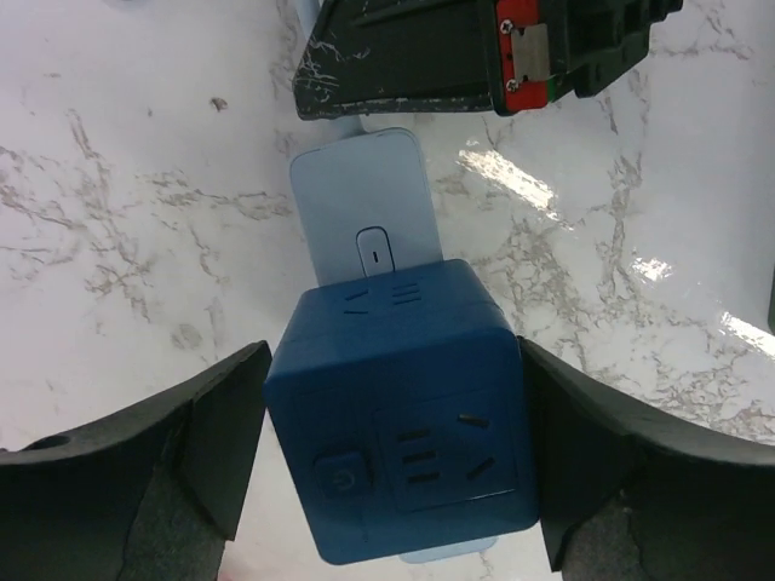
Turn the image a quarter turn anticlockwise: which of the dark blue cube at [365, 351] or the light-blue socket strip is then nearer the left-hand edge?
the light-blue socket strip
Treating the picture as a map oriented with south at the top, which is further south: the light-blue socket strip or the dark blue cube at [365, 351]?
the light-blue socket strip
